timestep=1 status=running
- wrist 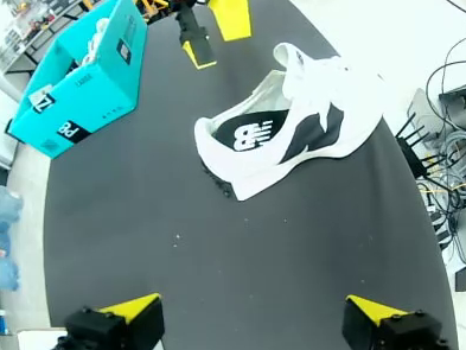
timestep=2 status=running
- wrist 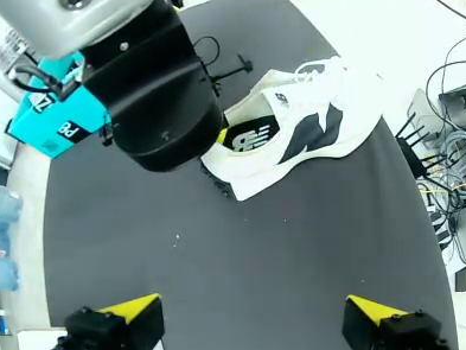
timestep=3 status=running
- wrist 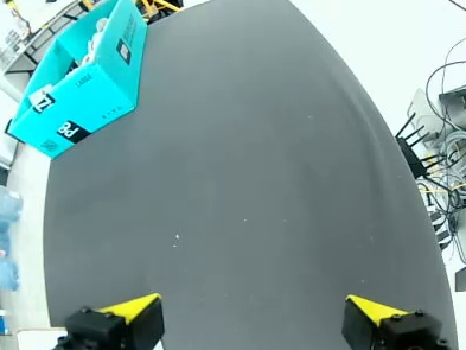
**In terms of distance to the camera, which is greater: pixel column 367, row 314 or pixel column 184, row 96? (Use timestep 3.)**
Pixel column 184, row 96

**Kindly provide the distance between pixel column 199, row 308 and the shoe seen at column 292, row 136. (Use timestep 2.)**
0.247 m

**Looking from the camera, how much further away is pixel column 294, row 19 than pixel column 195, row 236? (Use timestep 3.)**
0.156 m

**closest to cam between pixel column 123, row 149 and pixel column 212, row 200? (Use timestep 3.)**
Pixel column 212, row 200

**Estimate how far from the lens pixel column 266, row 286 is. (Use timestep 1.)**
0.287 m

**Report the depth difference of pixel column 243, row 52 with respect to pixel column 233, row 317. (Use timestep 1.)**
0.192 m

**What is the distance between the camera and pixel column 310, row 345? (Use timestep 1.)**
0.241 m

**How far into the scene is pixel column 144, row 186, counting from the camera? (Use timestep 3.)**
0.398 m

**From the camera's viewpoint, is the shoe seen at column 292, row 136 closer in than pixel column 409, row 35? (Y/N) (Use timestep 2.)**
Y

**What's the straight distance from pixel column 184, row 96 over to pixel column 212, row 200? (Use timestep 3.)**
0.226 m

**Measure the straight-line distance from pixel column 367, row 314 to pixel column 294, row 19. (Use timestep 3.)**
0.604 m

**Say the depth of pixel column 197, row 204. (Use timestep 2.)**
0.357 m

